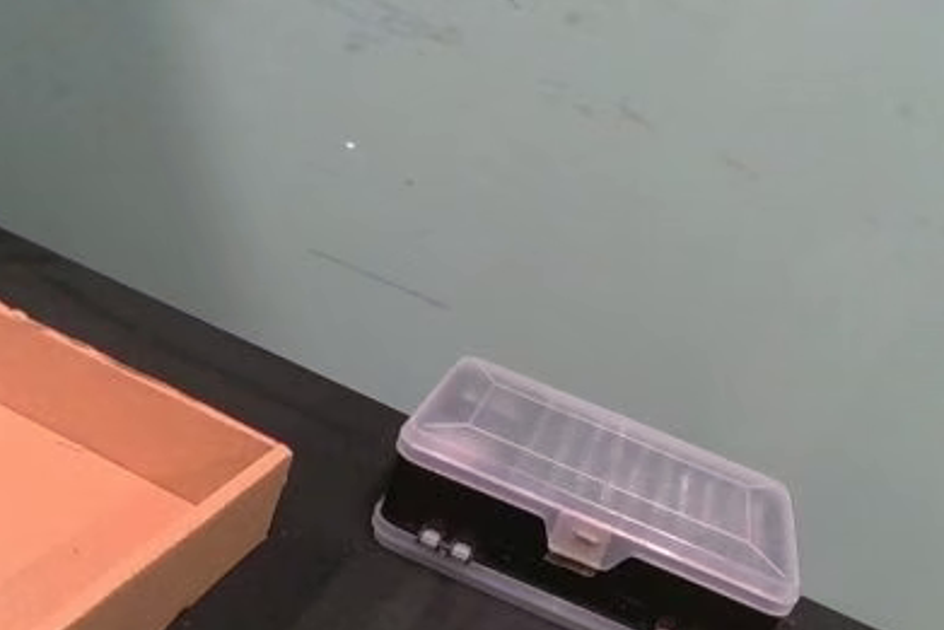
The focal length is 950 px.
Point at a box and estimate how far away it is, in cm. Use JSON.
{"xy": [653, 546], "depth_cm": 34.4}
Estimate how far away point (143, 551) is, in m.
0.26
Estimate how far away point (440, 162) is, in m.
0.69
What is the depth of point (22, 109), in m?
0.80
